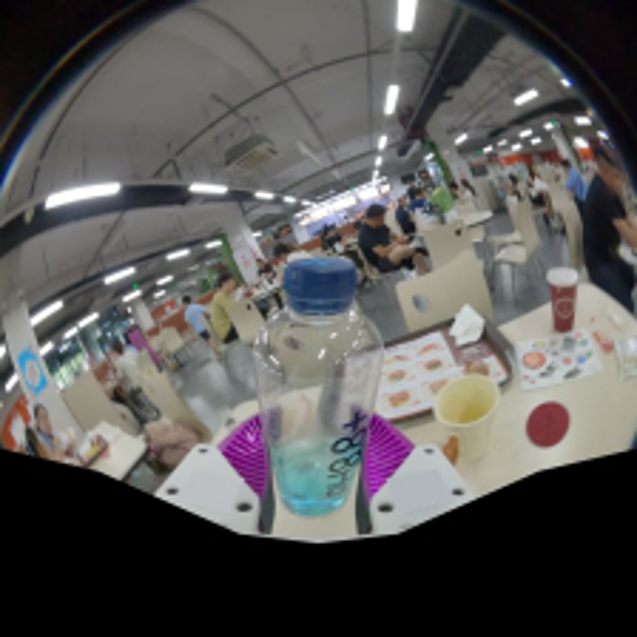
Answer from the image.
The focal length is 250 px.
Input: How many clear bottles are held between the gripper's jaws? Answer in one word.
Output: One
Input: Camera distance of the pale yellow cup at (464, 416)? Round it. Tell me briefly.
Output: It's roughly 31 cm from the lens.
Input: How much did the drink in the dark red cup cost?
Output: I can't tell the price of the drink from the photo.
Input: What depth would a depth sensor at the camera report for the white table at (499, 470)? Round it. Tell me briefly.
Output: 22 cm.
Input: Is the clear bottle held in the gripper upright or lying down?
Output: Upright
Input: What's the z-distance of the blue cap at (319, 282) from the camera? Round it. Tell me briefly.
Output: Approximately 8 cm.
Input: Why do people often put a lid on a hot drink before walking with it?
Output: A lid helps stop the drink from spilling and keeps it warm for longer.
